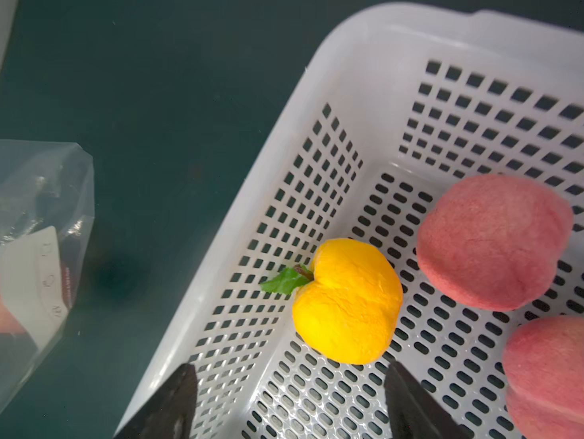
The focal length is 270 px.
[INFO] 3D distance between the white basket at x=350, y=42 and the yellow peach at x=348, y=301: 12.9 centimetres
[INFO] the yellow peach span across: 6.0 centimetres
[INFO] the yellow peach camera range: 15.5 centimetres
